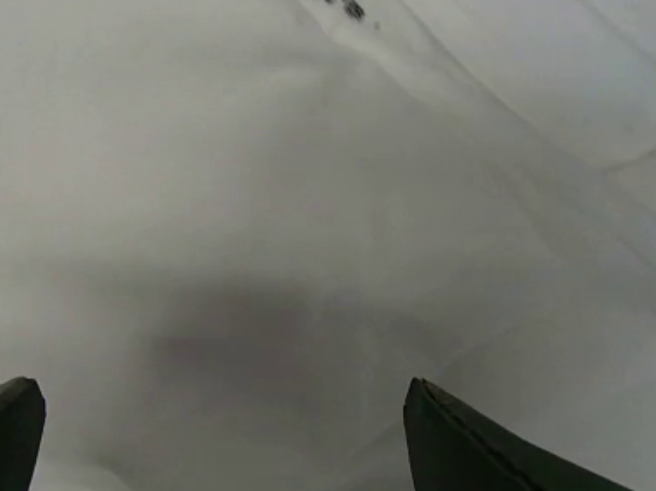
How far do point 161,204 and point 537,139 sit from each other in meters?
0.105

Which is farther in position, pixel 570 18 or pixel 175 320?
pixel 175 320

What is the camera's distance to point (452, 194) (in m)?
0.193

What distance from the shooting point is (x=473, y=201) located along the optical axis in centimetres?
19.3

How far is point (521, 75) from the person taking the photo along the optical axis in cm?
18.6

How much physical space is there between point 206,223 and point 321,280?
0.123 ft

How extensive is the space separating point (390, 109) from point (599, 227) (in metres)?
0.065

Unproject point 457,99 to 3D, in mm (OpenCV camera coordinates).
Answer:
(34, -38, 188)

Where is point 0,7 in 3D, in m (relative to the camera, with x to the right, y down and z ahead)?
(-0.093, -0.067, 0.189)

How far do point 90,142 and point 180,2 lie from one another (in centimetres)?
4.7

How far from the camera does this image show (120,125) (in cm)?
19.4

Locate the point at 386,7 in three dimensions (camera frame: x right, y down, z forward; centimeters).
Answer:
(1.5, -6.1, 18.5)

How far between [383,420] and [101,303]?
0.094m

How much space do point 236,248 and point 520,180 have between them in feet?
0.264

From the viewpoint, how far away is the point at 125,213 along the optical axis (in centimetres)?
19.9

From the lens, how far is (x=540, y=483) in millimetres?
89

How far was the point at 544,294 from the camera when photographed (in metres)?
0.197

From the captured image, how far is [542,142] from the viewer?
0.189m

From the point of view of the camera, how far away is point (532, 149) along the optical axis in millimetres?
190
